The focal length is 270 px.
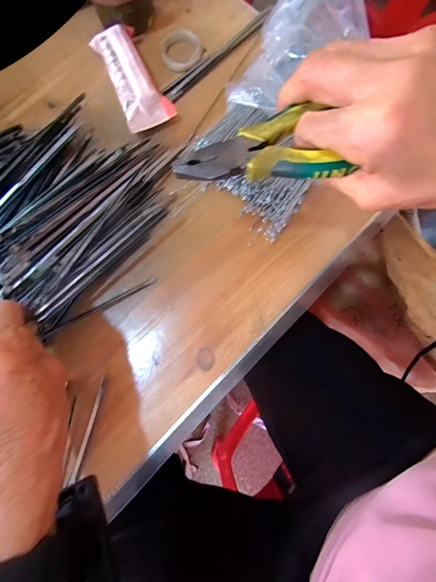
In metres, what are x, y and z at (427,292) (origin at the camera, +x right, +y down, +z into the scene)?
(0.260, 0.002, 0.336)

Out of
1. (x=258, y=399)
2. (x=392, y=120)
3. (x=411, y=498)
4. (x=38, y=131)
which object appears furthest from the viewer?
(x=258, y=399)

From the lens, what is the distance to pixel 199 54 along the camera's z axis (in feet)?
1.045

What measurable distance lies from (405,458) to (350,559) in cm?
17.5

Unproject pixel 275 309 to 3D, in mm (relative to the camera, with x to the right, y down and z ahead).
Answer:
(58, 19, 271)

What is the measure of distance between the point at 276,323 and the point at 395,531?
19.3 cm

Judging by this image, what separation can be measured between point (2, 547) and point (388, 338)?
570mm

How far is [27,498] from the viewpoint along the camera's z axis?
149 mm

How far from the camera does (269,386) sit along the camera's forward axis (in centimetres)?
41.4

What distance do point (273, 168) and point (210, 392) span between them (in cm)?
19.9

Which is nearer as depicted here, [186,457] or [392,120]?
[392,120]

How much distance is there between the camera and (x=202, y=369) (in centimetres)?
26.0

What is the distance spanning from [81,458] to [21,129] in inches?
13.64

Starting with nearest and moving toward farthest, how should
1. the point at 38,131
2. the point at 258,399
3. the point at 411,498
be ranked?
the point at 411,498 → the point at 38,131 → the point at 258,399

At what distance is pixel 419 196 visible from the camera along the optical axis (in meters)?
0.150

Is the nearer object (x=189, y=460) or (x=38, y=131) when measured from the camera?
(x=38, y=131)

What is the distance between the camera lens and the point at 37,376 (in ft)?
0.568

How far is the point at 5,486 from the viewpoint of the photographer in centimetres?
14.8

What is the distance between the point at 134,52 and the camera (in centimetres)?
29.1

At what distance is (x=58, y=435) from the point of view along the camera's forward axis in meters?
0.174

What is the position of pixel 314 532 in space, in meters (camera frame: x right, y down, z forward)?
(0.118, 0.293, 0.328)

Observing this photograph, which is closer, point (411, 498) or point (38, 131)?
point (411, 498)

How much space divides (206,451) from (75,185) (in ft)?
2.602
